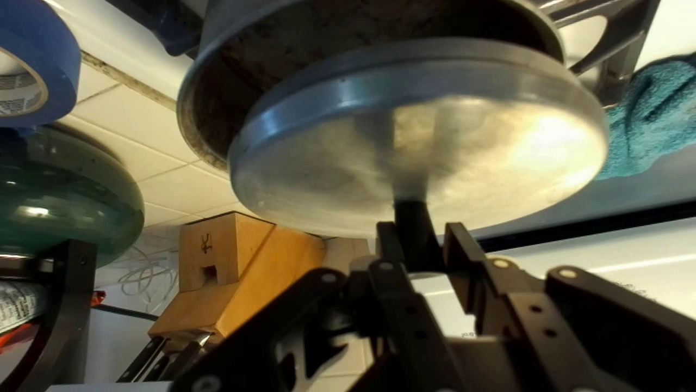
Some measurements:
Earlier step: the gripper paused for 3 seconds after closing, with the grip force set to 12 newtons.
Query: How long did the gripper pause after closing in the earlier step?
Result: 3 seconds
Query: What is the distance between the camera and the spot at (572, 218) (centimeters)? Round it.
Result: 44 cm
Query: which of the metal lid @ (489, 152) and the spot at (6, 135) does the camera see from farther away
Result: the spot at (6, 135)
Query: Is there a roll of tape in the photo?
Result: Yes, there is.
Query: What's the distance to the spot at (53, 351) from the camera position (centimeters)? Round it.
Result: 26 cm
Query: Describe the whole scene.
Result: A black gripper is at the lid of a metal pot, with the lid tilted at the pot's opening. A light wooden block, a roll of blue tape and a dark green rounded object are on the left, and a teal cloth is on the right. White tiles are visible in the background.
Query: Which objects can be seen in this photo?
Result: A metal pot and its lid, a roll of blue tape, a wooden block, a dark green rounded object, a teal cloth and a black gripper are in view.
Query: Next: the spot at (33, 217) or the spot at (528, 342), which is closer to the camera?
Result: the spot at (528, 342)
